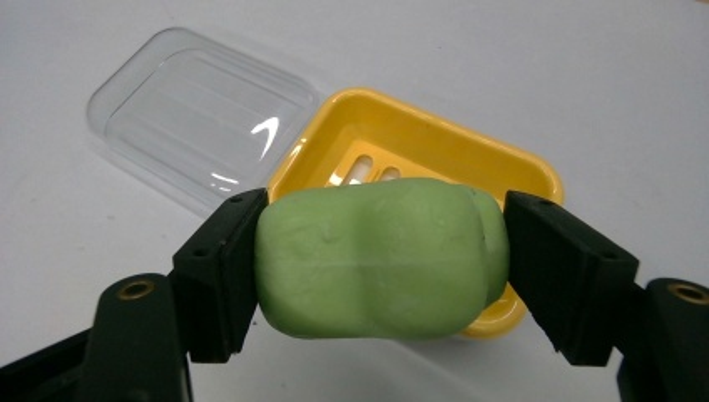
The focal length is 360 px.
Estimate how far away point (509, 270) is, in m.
0.091
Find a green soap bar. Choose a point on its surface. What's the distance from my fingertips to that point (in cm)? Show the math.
Where the fingertips would meet: at (382, 222), depth ≈ 11.2 cm
Green soap bar: at (382, 255), depth ≈ 7.2 cm
Ahead = object depth − fingertip depth = 7.2 − 11.2 = -4.0 cm
Right of the fingertips ≈ -0.3 cm
Down from the fingertips ≈ 0.4 cm
Straight-line distance = √(ahead² + right² + down²) = √((-4.0)² + (-0.3)² + 0.4²) = 4.0 cm
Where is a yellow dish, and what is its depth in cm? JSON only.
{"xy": [373, 139], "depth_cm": 21.4}
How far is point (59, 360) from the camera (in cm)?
6.0
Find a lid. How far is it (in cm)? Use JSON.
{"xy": [199, 113], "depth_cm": 24.2}
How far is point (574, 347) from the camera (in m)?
0.072
